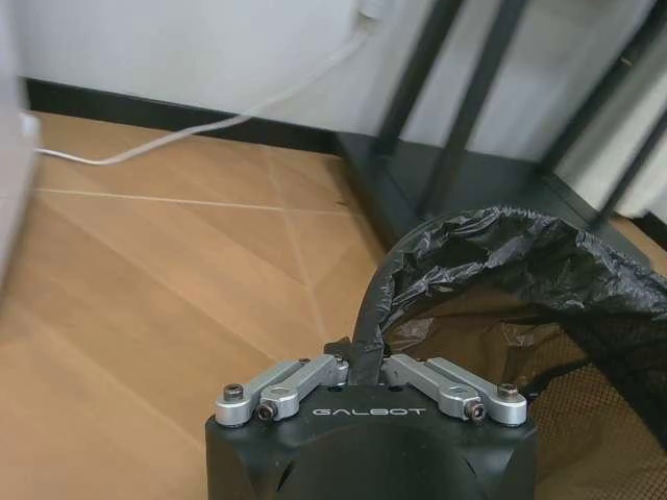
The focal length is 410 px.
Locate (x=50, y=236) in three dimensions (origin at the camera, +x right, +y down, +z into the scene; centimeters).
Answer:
(-39.1, -2.8, 56.0)

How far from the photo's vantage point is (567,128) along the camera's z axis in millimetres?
1038

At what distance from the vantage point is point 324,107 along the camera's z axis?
0.910 metres

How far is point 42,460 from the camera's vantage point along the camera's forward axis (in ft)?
1.247

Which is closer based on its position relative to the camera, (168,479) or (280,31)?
(168,479)

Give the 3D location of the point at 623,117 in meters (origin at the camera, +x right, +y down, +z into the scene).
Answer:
(0.722, -0.351, 1.020)

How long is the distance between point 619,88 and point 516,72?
0.275 meters

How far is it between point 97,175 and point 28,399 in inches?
15.56

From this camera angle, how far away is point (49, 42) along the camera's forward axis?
68.3 cm

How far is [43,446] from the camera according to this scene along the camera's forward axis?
0.388 m

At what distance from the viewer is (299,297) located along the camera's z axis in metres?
0.632

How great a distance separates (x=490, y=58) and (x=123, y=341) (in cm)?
64.0

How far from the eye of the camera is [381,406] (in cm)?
15.3

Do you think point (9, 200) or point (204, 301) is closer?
point (9, 200)

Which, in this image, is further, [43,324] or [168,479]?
[43,324]

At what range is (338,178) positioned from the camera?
927mm

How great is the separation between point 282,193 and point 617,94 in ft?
2.895

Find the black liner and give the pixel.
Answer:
(490, 261)
